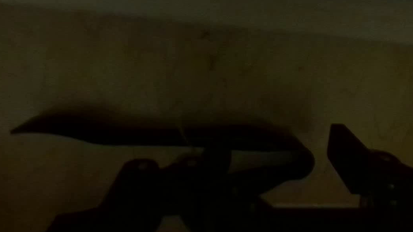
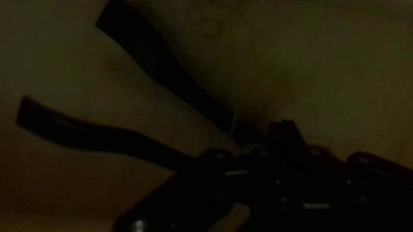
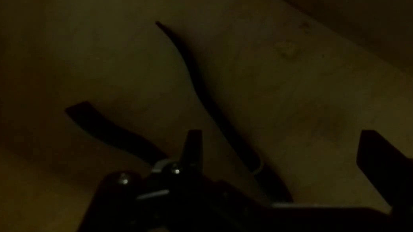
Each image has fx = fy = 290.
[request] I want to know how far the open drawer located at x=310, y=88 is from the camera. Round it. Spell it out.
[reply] Seventeen centimetres
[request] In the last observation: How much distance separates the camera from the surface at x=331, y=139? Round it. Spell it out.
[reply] Eighteen centimetres
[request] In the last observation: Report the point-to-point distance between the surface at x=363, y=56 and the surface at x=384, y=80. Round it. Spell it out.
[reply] Two centimetres
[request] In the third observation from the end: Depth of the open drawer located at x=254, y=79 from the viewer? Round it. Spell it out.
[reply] Seventeen centimetres
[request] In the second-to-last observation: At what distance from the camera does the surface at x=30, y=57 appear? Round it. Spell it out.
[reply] Seventeen centimetres
